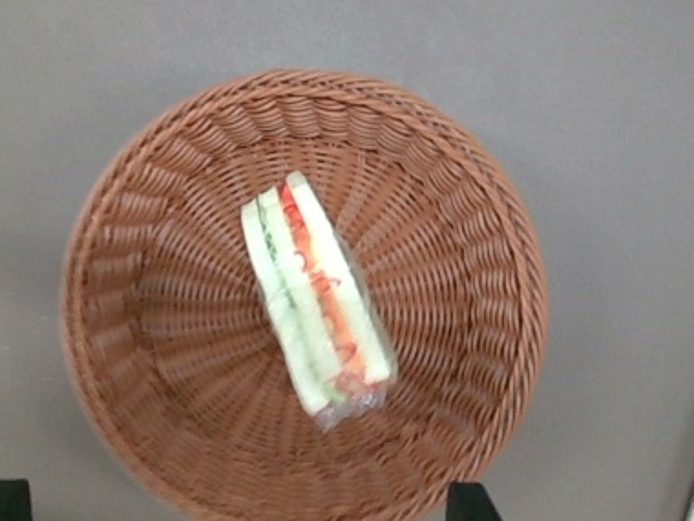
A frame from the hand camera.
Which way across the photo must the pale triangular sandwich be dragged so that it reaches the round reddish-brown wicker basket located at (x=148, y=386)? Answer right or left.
Left

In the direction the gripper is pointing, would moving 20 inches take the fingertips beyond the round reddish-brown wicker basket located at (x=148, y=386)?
Yes

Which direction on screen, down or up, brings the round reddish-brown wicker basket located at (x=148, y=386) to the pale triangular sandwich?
Up

